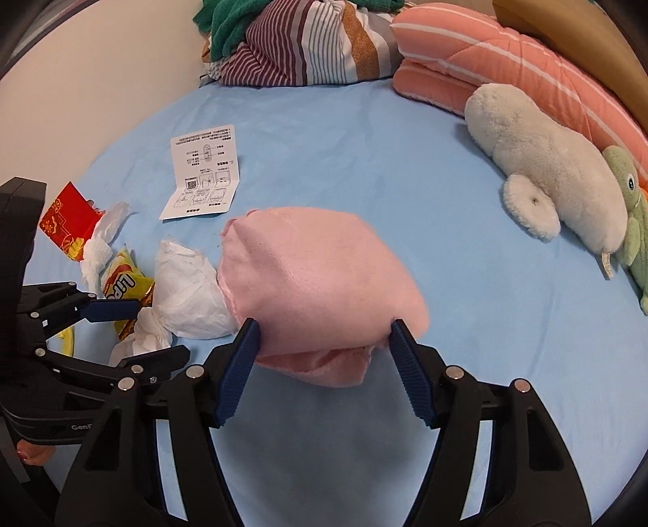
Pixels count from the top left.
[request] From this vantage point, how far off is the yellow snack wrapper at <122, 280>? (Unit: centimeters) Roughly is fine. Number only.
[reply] 17
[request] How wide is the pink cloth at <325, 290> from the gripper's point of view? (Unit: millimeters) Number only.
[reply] 76
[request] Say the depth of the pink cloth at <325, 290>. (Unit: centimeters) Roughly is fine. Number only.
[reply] 11
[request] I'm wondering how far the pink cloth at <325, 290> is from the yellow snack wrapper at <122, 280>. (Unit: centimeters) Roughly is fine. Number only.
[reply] 19
